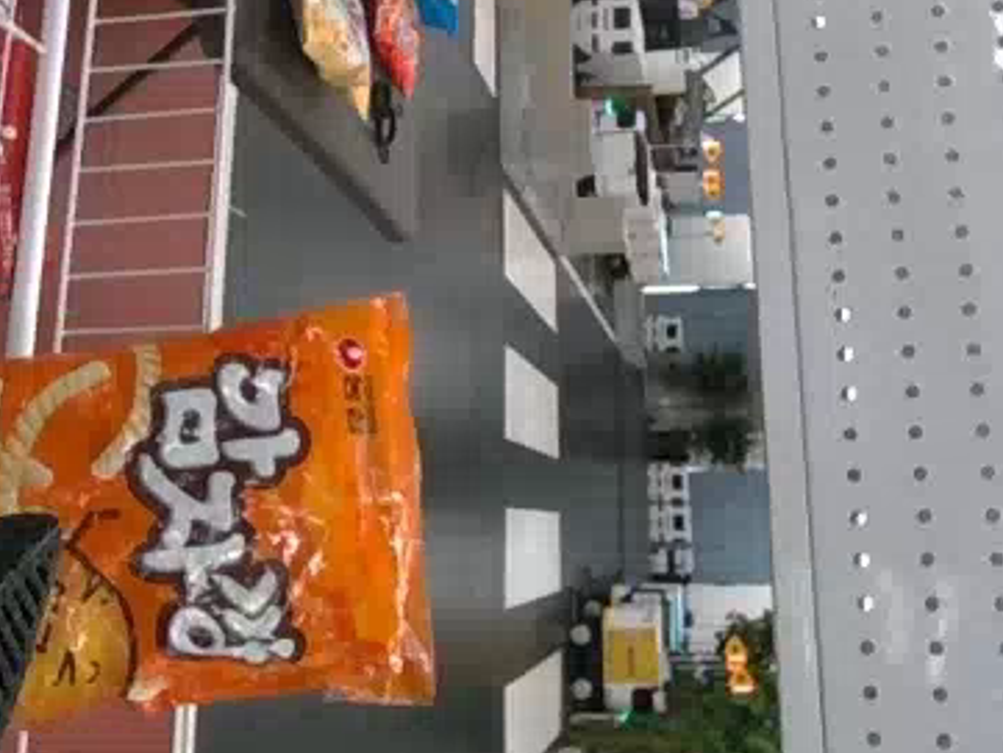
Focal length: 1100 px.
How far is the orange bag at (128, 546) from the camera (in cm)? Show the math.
Physical size: about 13.1 cm
Opposite edges: (115, 354), (139, 700)
Apparent size = sqrt((139 - 115)^2 + (700 - 354)^2) = 347 px
Depth = focal length * physical size / apparent size = 1100 * 13.1 / 347 = 41.5 cm
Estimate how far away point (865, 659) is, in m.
0.41
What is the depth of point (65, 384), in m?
0.42
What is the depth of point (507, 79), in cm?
633.6
